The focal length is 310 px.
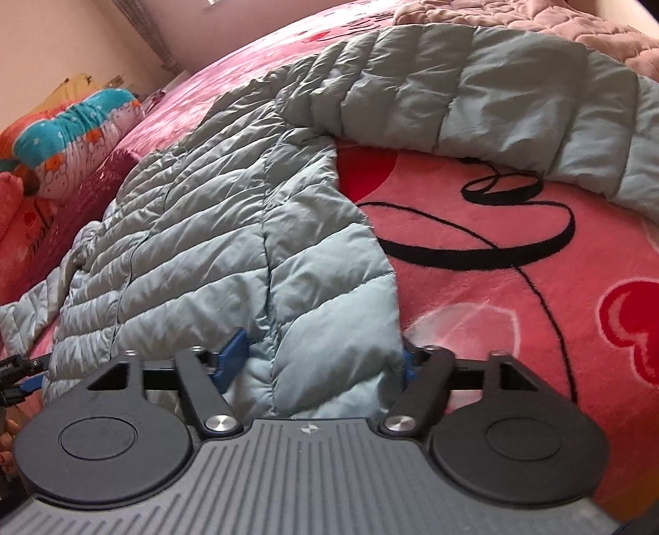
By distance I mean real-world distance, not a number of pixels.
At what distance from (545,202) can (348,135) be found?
0.193m

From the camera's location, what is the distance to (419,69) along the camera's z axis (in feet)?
0.737

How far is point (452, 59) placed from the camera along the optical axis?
8.05 inches

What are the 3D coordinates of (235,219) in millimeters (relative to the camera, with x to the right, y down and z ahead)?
(-71, -43, 228)

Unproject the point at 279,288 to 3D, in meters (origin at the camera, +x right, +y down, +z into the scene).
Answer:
(-0.028, 0.008, 0.181)

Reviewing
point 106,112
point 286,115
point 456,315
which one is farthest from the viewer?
point 106,112

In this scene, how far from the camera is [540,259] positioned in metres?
0.152

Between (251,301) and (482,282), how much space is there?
14.0 cm

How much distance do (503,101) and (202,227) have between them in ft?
0.866

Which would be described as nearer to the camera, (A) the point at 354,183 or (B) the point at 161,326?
(B) the point at 161,326

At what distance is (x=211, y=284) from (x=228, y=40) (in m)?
2.631

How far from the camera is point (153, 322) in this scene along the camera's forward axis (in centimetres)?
19.9

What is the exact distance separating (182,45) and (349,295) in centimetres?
277.8

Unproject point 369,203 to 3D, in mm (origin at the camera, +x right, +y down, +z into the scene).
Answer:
(34, -56, 233)

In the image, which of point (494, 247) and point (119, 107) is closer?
point (494, 247)

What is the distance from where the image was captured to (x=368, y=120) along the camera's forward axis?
0.253 meters

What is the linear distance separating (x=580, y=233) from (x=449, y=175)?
113mm

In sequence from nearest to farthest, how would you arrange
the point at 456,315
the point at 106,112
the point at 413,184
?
the point at 456,315 < the point at 413,184 < the point at 106,112

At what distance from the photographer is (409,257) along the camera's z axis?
0.637 ft

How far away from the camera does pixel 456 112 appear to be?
0.676 ft

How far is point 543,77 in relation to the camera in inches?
5.96

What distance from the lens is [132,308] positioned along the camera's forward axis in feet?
0.747

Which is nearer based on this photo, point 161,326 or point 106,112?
point 161,326
